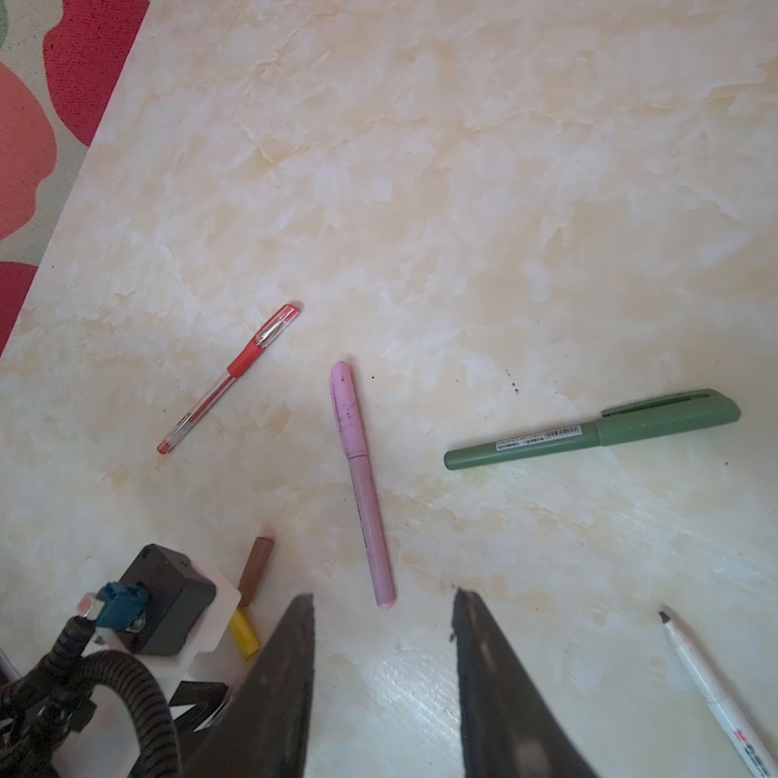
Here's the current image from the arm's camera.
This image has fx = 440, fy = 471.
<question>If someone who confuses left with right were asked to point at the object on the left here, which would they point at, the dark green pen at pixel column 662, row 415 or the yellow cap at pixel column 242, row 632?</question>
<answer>The dark green pen.</answer>
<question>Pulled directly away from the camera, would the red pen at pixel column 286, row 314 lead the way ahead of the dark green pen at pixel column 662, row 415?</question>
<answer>Yes.</answer>
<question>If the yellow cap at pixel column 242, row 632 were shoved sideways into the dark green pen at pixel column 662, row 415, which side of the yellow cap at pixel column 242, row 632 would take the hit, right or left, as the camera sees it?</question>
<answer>Right.</answer>
